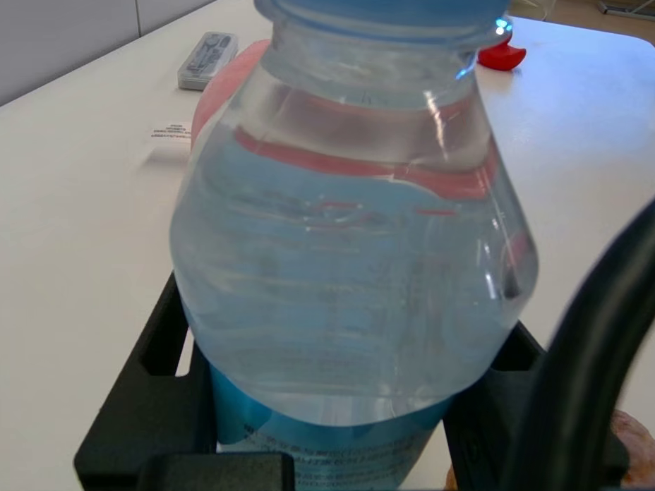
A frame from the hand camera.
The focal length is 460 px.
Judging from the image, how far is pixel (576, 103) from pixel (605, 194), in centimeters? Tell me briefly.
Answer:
In the real scene, pixel (576, 103) and pixel (605, 194) are separated by 17.5 cm, point to point.
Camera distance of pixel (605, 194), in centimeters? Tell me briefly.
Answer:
In this image, the depth of pixel (605, 194) is roughly 34.5 cm.
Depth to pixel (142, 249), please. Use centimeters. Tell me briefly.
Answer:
From where the picture was taken, pixel (142, 249) is about 23.8 cm away.
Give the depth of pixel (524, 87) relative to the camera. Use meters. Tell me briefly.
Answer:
In this image, the depth of pixel (524, 87) is roughly 0.495 m.
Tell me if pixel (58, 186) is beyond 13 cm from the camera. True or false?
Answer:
true
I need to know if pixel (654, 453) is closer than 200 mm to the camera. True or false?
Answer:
true
